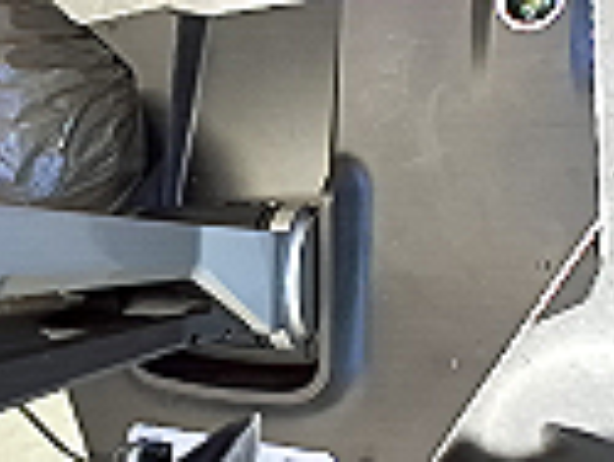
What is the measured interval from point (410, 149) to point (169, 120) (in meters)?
0.274

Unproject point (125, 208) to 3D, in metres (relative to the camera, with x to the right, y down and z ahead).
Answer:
(-0.160, -0.020, 0.407)

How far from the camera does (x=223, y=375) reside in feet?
1.383

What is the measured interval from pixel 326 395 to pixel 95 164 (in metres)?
0.267

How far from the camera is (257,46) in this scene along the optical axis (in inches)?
18.66

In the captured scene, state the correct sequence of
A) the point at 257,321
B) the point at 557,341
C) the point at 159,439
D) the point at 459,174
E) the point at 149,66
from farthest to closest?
the point at 557,341
the point at 149,66
the point at 159,439
the point at 459,174
the point at 257,321

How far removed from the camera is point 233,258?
28.5 cm

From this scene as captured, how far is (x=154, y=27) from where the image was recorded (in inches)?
20.08

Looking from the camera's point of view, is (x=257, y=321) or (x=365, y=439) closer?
(x=257, y=321)

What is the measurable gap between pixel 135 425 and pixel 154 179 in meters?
0.260

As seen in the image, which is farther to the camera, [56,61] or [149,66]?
[149,66]

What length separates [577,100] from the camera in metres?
0.341

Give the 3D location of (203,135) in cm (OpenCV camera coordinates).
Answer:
(-11.2, -10.5, 49.5)

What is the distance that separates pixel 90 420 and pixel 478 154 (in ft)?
1.576

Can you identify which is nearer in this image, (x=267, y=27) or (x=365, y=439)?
(x=365, y=439)

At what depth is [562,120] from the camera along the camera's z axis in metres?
0.344

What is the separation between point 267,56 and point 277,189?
0.474 feet

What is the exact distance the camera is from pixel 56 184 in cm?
33.5

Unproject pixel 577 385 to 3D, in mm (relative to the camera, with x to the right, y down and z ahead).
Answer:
(371, 213, 583)

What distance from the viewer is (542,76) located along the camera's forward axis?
351mm

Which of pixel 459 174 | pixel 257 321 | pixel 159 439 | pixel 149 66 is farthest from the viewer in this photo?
pixel 149 66

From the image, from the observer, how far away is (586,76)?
34.5cm

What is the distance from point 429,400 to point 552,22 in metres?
0.333
